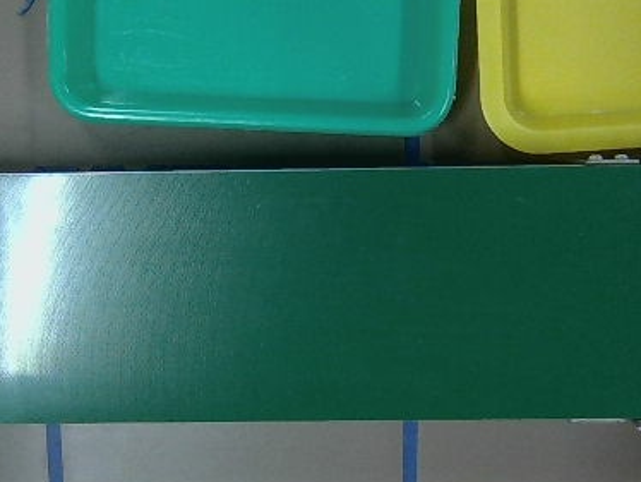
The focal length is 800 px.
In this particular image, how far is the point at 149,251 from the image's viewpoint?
468 mm

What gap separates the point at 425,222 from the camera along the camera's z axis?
45.7 cm

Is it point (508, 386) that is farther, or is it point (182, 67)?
point (182, 67)

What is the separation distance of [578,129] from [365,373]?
19.9 centimetres

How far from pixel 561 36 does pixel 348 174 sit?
0.17 meters

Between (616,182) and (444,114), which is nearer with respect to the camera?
(616,182)

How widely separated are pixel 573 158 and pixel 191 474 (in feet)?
1.10

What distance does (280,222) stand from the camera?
0.46 meters

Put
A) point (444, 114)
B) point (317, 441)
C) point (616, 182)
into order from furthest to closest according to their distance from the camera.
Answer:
1. point (317, 441)
2. point (444, 114)
3. point (616, 182)

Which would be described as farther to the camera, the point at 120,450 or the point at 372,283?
the point at 120,450

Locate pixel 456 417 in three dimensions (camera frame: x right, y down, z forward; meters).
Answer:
(0.081, 0.104, 0.468)

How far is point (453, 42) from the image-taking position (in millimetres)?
486

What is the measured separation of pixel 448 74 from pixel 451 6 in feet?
0.14

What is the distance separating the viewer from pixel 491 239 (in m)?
0.46

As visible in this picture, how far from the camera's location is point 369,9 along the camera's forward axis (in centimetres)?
51.0

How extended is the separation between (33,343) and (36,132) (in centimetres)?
14.3

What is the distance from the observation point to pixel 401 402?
46.9 cm

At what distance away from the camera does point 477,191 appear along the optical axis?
1.488ft

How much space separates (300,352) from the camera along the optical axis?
0.47 m

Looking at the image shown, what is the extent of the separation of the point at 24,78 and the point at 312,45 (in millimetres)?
189

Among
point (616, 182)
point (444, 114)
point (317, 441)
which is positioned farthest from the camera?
point (317, 441)

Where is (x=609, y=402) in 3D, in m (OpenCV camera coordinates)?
(0.170, 0.095, 0.465)

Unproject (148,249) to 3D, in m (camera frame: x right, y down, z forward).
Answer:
(-0.100, 0.005, 0.468)
